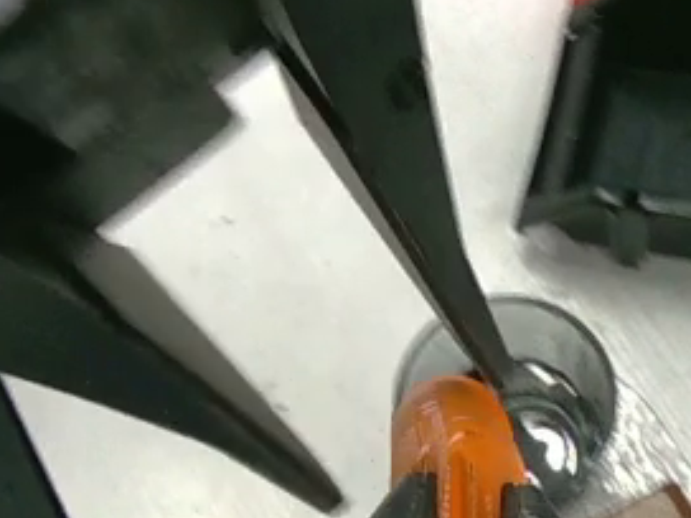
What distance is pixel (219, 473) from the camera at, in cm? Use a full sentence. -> From the viewpoint of this photo, pixel (219, 473) is 49.9 centimeters away.
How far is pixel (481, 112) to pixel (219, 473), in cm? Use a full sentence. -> Measured in 3D, the distance from pixel (481, 112) to pixel (219, 473) is 22.9 centimeters.
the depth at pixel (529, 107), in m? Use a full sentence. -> The camera is separated from pixel (529, 107) by 0.528 meters.
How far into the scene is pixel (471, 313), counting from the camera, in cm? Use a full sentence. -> From the viewpoint of this photo, pixel (471, 313) is 19.9 centimeters away.
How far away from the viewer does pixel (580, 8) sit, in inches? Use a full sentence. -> From the lens, pixel (580, 8) is about 19.3 inches away.
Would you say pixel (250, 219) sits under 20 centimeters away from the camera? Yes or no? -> no
